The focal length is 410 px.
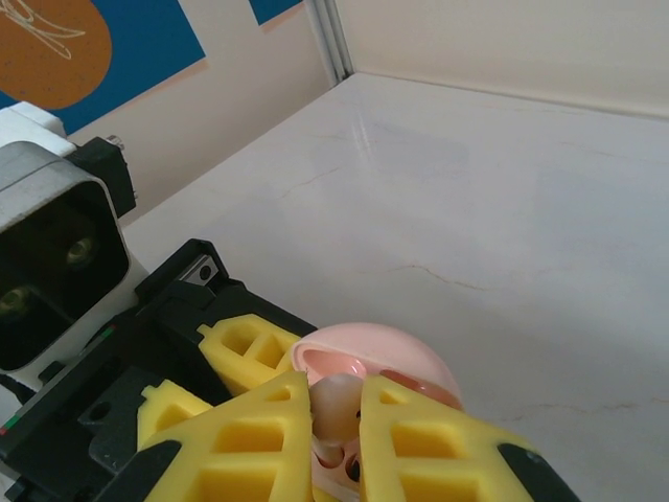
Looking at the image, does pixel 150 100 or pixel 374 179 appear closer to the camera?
pixel 374 179

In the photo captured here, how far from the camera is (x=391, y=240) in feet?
1.372

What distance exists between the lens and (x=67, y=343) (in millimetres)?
131

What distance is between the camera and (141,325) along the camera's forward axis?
0.443ft

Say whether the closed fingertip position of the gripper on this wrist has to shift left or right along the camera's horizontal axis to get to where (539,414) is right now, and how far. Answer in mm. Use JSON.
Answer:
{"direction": "right", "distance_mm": 133}

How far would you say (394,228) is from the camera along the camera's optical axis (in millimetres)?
428

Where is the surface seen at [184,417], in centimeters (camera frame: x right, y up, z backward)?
(-4.1, -4.6, -11.3)

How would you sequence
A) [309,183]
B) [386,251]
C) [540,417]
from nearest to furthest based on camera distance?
1. [540,417]
2. [386,251]
3. [309,183]

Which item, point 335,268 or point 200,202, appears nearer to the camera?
point 335,268

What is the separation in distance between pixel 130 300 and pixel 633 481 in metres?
0.277

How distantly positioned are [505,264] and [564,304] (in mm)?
59

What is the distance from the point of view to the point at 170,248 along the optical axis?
0.527 metres

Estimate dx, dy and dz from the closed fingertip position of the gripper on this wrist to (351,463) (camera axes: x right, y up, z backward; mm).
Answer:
(3, -19, -7)

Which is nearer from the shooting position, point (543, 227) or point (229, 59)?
point (543, 227)

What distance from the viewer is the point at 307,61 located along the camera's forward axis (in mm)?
766

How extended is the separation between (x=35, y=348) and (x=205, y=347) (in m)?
0.044

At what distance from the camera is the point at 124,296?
14.6 cm

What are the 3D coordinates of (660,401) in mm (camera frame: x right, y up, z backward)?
(201, -92, -250)

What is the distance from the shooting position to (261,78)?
2.370 ft

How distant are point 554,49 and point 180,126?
54.4 cm

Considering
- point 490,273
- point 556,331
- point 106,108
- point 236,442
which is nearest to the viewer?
point 236,442

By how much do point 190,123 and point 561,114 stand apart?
0.542m

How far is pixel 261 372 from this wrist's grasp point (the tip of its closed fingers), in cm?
3.7

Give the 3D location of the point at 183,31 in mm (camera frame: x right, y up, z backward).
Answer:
(-224, 329, -611)

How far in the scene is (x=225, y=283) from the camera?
0.583 feet

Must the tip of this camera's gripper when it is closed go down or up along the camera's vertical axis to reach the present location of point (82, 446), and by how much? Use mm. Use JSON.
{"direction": "down", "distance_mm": 24}

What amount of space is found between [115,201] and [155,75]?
1.924 feet
